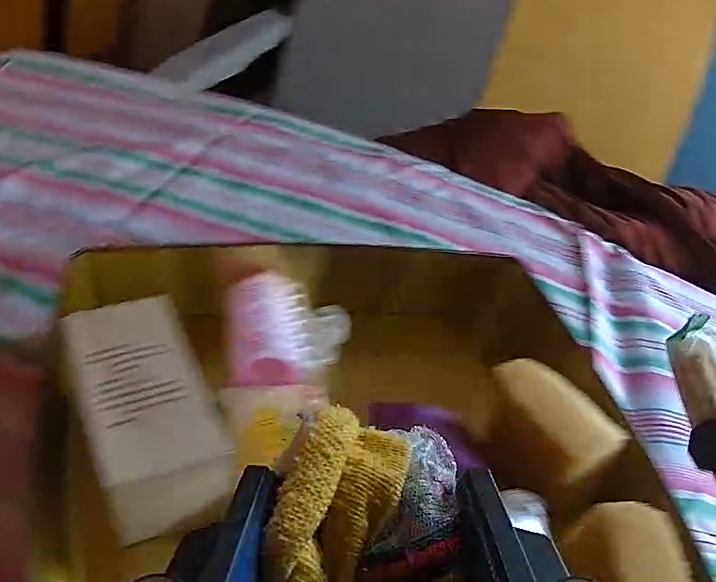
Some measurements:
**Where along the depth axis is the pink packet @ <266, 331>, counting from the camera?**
The pink packet @ <266, 331> sits about 0.290m away.

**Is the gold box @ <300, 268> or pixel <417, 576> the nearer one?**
Pixel <417, 576>, I think.

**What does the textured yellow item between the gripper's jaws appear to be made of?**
It appears to be made of knitted fabric or yarn.

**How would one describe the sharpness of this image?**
Noticeably blurred

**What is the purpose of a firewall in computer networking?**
A firewall monitors network traffic and blocks connections that its rules do not permit.

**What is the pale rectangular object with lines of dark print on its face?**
A cardboard box

